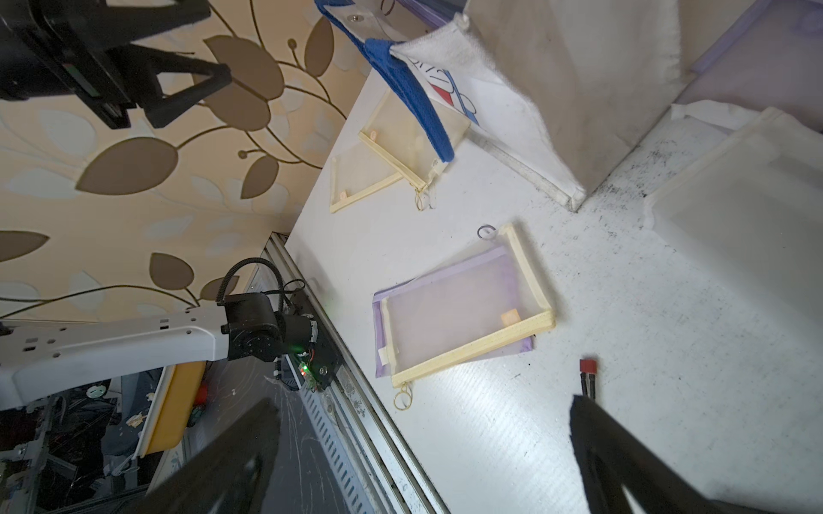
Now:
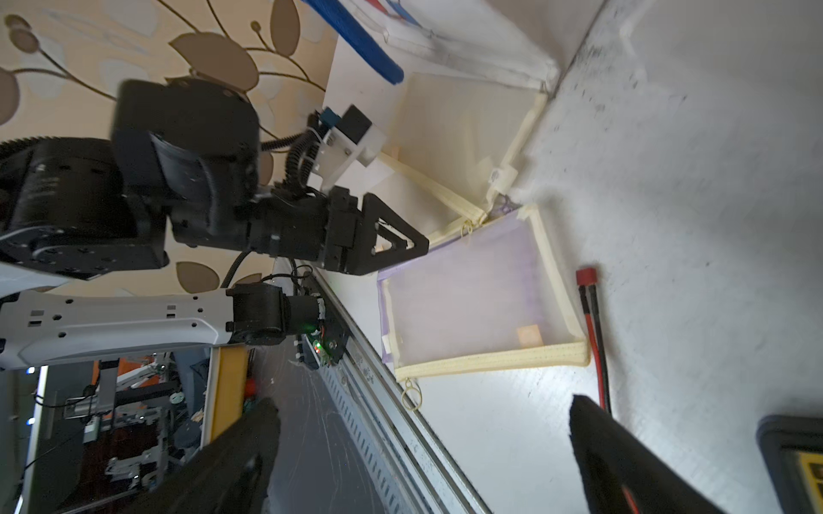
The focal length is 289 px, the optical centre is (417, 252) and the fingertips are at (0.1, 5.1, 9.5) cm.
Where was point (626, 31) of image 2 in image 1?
[650, 201]
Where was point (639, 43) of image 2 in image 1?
[656, 210]
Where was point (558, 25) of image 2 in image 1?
[590, 163]
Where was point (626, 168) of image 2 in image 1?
[628, 288]
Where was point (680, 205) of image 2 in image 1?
[664, 328]
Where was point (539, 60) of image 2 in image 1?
[572, 184]
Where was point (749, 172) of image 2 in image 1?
[714, 319]
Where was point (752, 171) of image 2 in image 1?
[716, 319]
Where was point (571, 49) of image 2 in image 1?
[596, 182]
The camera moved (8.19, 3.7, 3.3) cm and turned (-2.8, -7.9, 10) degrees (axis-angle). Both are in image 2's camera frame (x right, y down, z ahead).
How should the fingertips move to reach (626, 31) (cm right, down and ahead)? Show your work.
In image 1: (650, 201)
Lens distortion: small, but non-square pixels can throw off triangulation
Estimated depth ~ 16.8 cm
Right of the camera ~ 12.1 cm
Down from the camera ~ -12.0 cm
Offset = (right, down, depth) - fingertips = (12.1, -12.0, 16.8) - (0.1, 5.1, 9.5) = (12.0, -17.1, 7.3) cm
Would the fingertips close on that exact spot? no
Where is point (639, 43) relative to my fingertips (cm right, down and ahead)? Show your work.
In image 1: (656, 210)
Lens distortion: small, but non-square pixels can throw off triangulation
Estimated depth ~ 17.1 cm
Right of the camera ~ 13.1 cm
Down from the camera ~ -11.6 cm
Offset = (right, down, depth) - fingertips = (13.1, -11.6, 17.1) - (0.1, 5.1, 9.5) = (13.0, -16.7, 7.6) cm
Would the fingertips close on that exact spot? no
